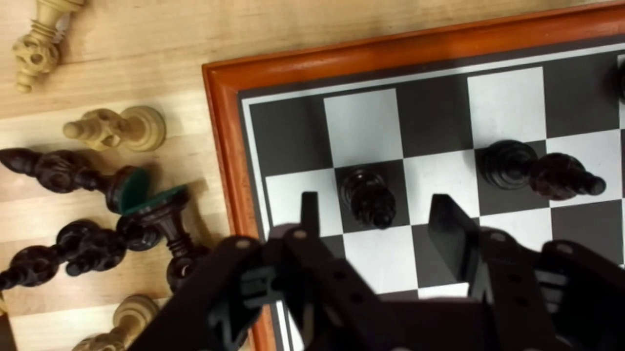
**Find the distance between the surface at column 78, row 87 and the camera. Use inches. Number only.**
9

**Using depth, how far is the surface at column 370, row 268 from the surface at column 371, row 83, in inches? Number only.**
4

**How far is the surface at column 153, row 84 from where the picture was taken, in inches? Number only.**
9

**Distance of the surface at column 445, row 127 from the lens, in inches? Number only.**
8

